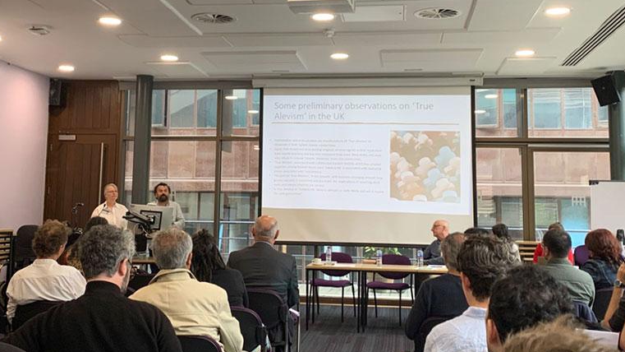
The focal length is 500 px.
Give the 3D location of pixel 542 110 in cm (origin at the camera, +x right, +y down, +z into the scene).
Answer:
(340, -97, 745)

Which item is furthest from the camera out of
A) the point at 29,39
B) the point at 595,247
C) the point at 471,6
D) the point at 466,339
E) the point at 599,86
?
the point at 599,86

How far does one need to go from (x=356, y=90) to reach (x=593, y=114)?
11.4ft

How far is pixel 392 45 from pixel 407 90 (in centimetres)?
138

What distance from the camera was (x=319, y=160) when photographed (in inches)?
289

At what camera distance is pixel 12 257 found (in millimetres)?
6555

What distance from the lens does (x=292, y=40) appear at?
585cm

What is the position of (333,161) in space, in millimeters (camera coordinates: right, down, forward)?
(310, -209, 7293)

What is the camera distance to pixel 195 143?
7.93 metres

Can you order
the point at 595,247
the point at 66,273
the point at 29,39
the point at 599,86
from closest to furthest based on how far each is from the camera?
the point at 66,273, the point at 595,247, the point at 29,39, the point at 599,86

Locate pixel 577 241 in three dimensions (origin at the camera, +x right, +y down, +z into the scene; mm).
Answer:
(3810, 938, 7227)

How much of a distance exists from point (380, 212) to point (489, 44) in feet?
8.80

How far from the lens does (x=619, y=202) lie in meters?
6.72

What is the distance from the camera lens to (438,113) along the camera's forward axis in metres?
7.18

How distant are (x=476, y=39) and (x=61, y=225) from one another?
466cm

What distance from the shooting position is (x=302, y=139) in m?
7.35

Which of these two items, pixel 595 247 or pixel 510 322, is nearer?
pixel 510 322

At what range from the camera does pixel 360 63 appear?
22.3 feet

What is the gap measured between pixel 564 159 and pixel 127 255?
7.08m

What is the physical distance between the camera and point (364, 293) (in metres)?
6.05

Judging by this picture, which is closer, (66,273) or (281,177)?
(66,273)

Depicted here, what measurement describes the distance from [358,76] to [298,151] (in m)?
1.42

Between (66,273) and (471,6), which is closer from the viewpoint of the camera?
(66,273)
